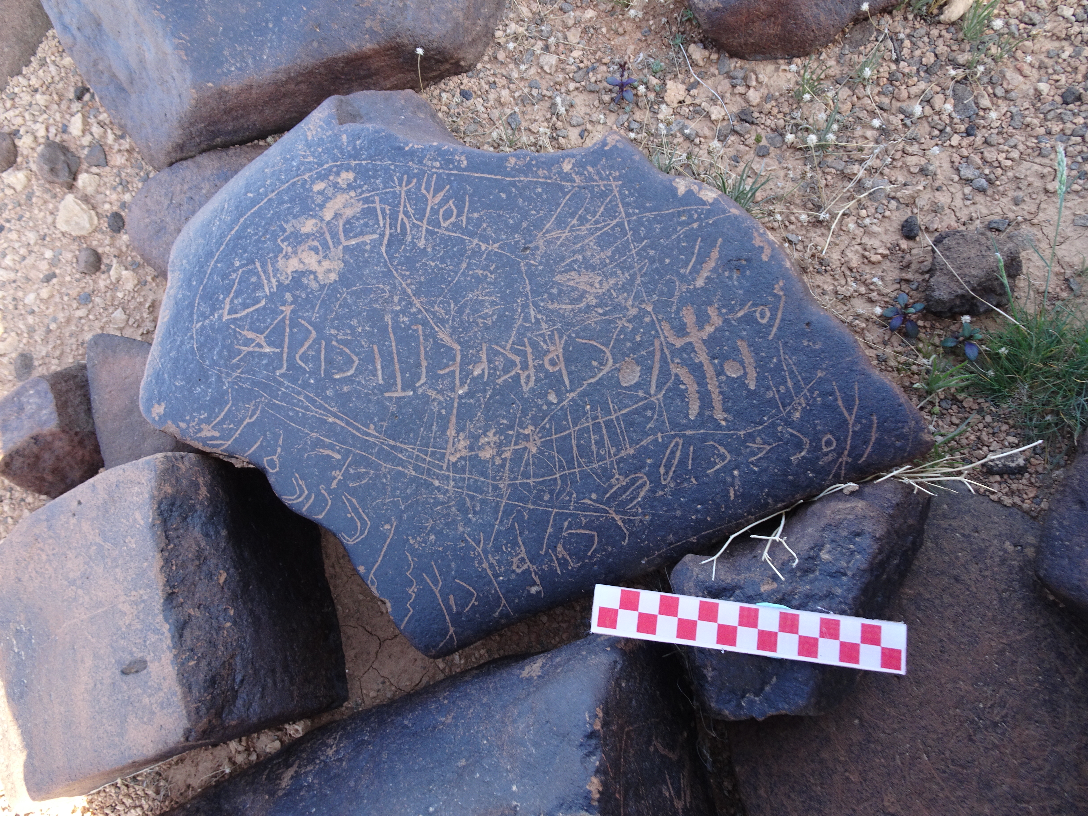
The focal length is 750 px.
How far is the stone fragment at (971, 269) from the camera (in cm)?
51.4
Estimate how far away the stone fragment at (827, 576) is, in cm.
41.9
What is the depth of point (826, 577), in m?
0.379
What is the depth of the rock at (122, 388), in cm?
48.9
